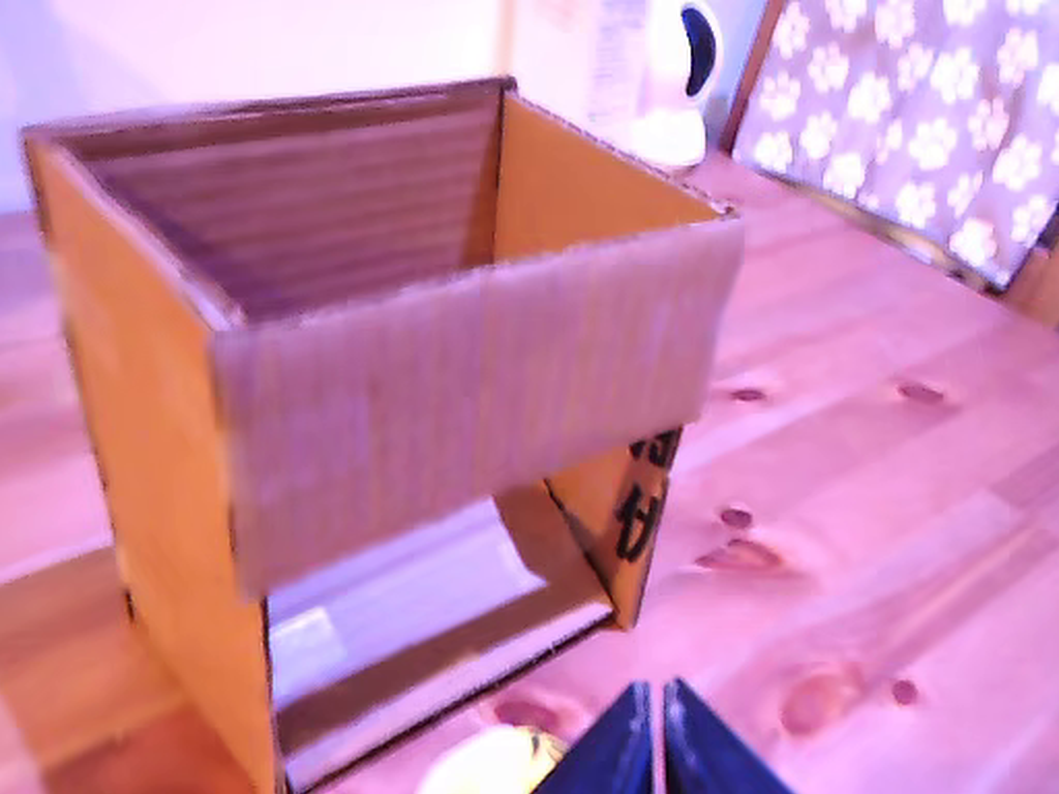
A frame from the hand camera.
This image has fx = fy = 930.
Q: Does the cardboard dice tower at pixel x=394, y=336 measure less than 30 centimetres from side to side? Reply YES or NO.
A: YES
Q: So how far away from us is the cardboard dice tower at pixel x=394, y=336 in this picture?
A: Its depth is about 20.0 centimetres.
